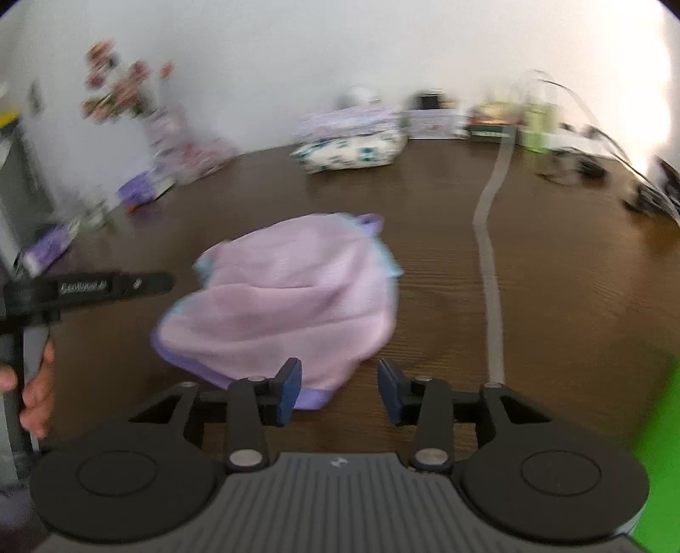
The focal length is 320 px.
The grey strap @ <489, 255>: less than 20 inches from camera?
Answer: yep
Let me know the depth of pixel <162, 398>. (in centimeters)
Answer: 7.5 centimeters
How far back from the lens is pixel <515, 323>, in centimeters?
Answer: 19.4 centimeters
